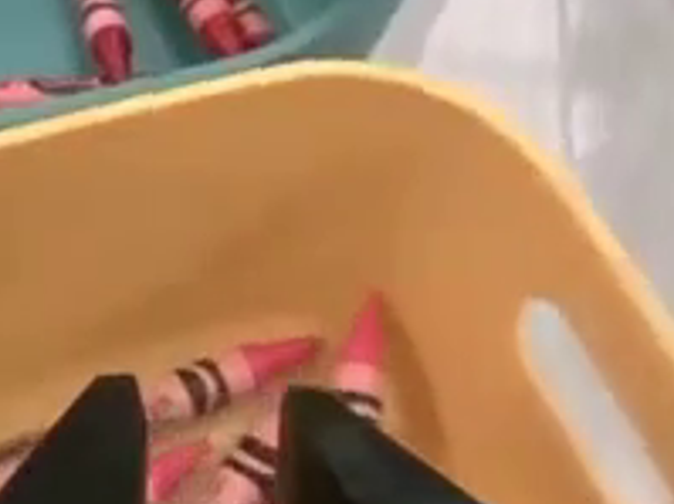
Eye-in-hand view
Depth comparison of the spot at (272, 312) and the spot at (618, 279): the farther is the spot at (272, 312).
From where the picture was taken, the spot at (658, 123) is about twenty-four centimetres away.
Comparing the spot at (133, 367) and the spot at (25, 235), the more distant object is the spot at (133, 367).
